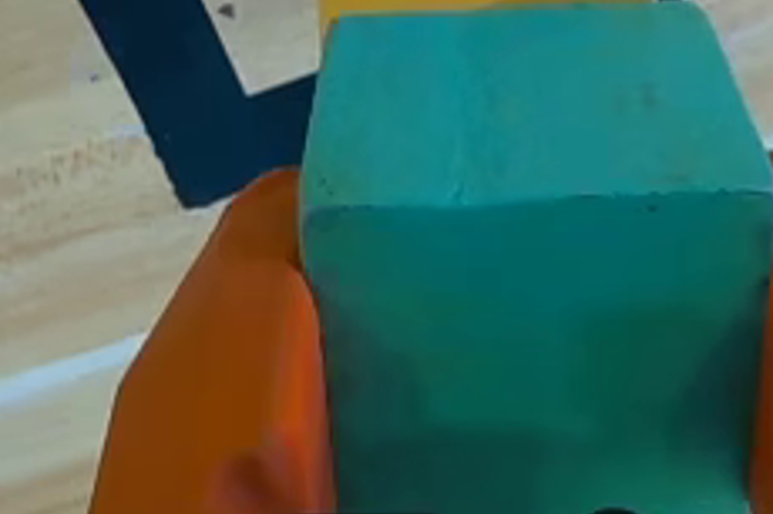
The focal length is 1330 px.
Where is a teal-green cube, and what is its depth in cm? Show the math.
Pixel: (539, 206)
Edge pixels: (310, 284), (770, 261)
Apparent span = √((770 − 310)² + (284 − 261)²) = 461 px
Real span ≈ 4.2 cm
Depth = focal length × real span / apparent span = 1330 × 4.2 / 461 = 12.1 cm
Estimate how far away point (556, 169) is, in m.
0.12
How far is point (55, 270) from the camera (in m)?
0.26
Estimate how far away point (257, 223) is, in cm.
12.8
